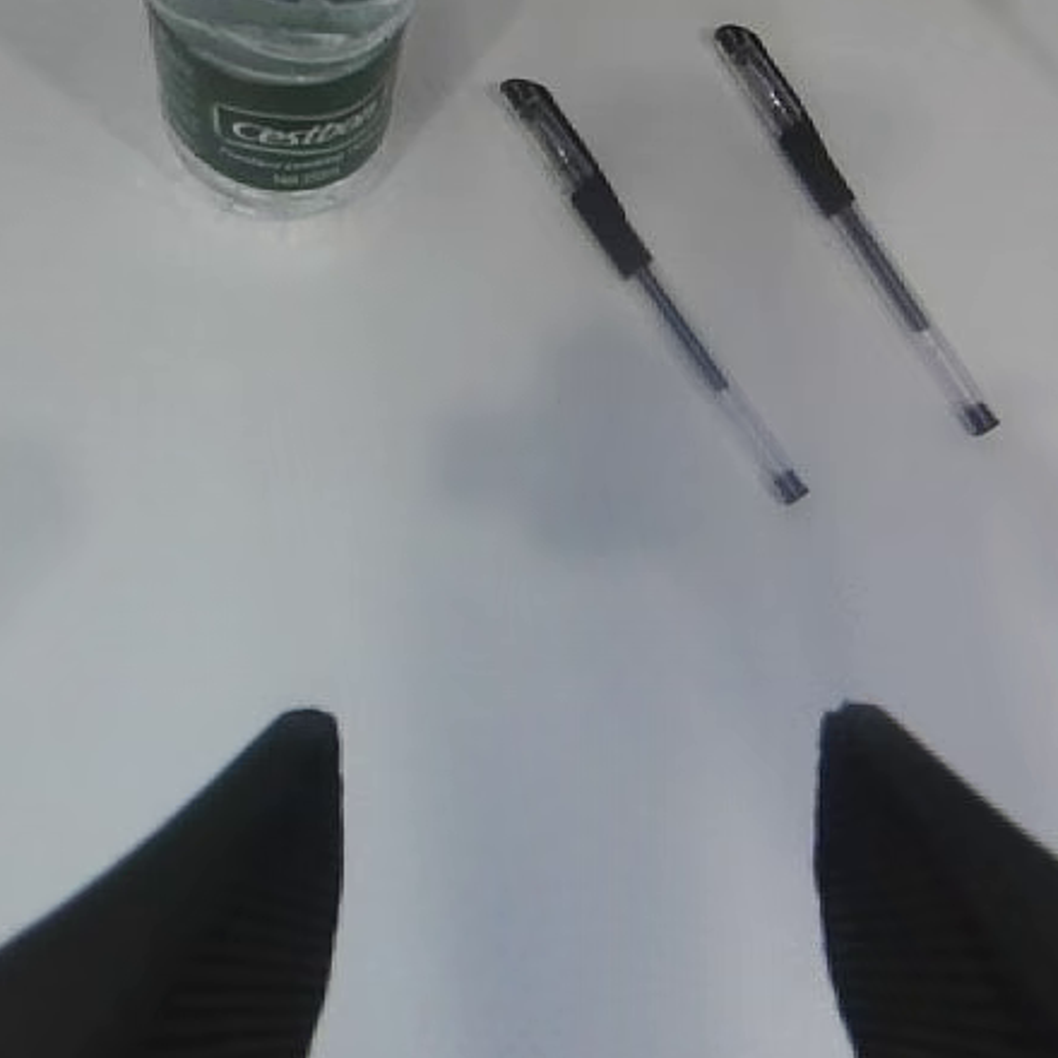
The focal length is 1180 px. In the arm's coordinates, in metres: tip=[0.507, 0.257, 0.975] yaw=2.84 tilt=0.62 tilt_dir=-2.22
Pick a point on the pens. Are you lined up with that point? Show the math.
Pens: at (645, 280)
Spot straight below the gripper: (390, 754)
Offset right in the picture ≈ 0.069 m
Offset up in the picture ≈ 0.138 m
Picture right, in the arm's axes = (cos(yaw), sin(yaw)) = (cos(2.84), sin(2.84)) = (-0.955, 0.297)
Picture up, in the arm's axes = (-sin(yaw), cos(yaw)) = (-0.297, -0.955)
Move = offset right × picture right + offset up × picture up = 0.069 × (-0.955, 0.297) + 0.138 × (-0.297, -0.955) = (-0.107, -0.111) m
New position = tip + move = (0.507, 0.257) + (-0.107, -0.111) = (0.400, 0.146) m
Distance to move = √((-0.107)² + (-0.111)²) = 0.154 m
Lined up (within 0.02 m)? 0.154 ≥ 0.02, so no
